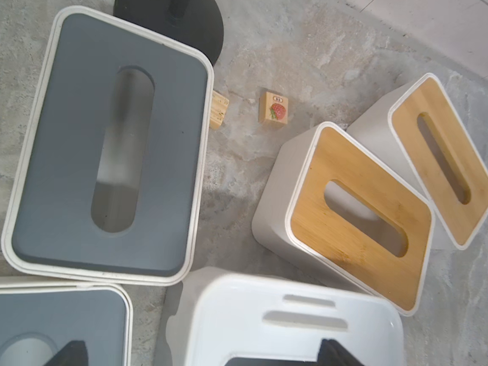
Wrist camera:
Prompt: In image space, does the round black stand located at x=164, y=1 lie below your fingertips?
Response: no

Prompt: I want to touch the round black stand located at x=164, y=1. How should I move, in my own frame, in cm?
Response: 4 cm to the left / 11 cm up / 26 cm forward

